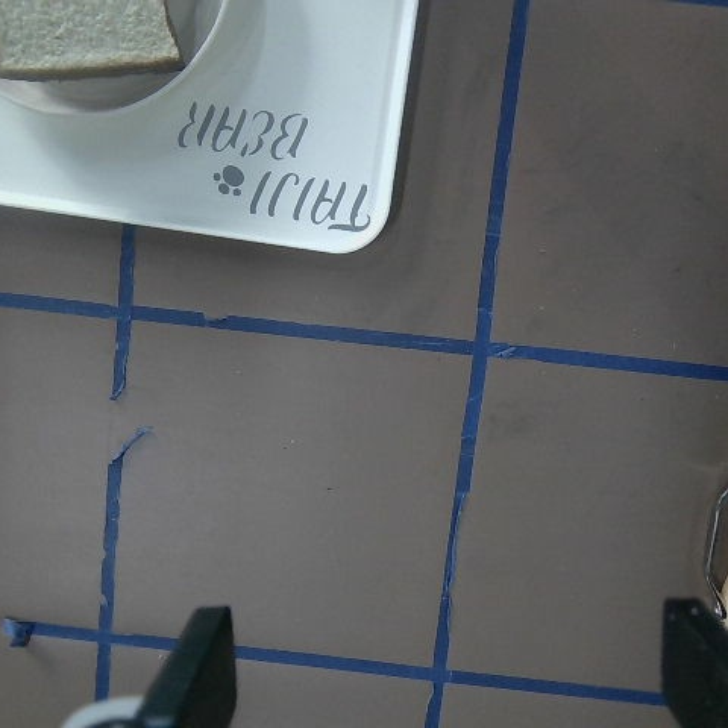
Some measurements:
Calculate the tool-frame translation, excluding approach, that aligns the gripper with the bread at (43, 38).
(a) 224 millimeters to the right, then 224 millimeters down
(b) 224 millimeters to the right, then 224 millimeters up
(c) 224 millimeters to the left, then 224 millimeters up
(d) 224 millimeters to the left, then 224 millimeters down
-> c
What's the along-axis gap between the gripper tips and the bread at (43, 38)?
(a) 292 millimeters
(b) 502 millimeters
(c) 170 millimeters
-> a
